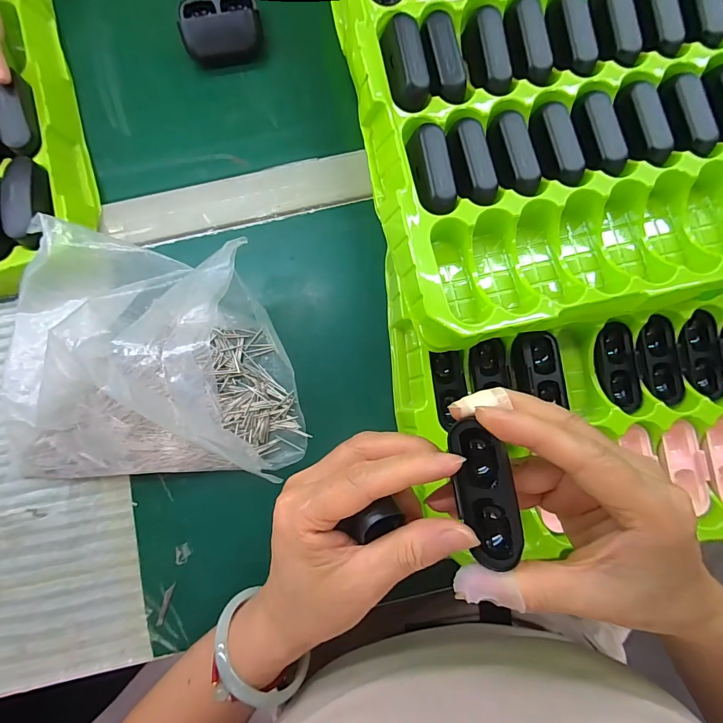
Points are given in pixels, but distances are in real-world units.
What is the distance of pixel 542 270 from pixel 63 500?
0.38 metres

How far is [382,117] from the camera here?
26.2 centimetres

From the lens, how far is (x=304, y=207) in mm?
310

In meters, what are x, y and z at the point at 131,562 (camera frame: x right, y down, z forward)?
(-0.165, 0.144, 0.276)

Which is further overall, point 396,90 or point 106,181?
point 106,181

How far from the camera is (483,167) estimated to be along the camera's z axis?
0.847 feet

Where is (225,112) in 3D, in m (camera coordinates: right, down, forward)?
(-0.116, -0.212, 0.325)

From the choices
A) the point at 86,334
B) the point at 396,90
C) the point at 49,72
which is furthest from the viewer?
the point at 49,72

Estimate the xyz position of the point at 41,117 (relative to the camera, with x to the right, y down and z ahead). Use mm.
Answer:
(-246, -187, 290)

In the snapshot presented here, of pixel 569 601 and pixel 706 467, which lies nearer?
pixel 569 601

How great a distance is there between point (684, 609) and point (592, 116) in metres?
0.29

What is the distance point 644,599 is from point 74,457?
1.095ft

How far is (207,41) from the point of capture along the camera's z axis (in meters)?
0.31

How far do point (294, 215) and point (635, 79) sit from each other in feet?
0.83

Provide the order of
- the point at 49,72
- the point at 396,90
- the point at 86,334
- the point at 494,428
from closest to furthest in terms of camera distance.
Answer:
the point at 494,428 < the point at 86,334 < the point at 396,90 < the point at 49,72

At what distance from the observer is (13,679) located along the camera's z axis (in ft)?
0.86

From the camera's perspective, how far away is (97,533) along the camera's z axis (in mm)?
275

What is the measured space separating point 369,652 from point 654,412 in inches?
9.76

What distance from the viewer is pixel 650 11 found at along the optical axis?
275 mm

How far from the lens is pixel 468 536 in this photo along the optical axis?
16.5 centimetres

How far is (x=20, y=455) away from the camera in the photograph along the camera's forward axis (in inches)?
10.63

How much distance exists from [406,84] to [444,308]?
0.500ft

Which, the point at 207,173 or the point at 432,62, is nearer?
the point at 432,62
